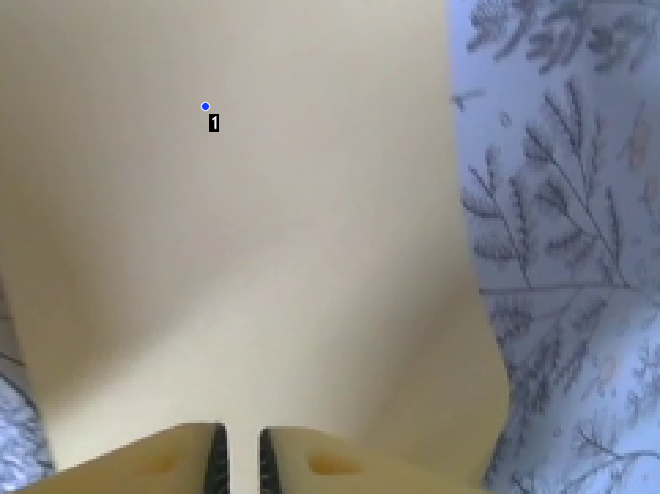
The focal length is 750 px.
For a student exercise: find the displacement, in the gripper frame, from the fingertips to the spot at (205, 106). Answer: Left by 0.006 metres; up by 0.032 metres; forward by 0.040 metres.
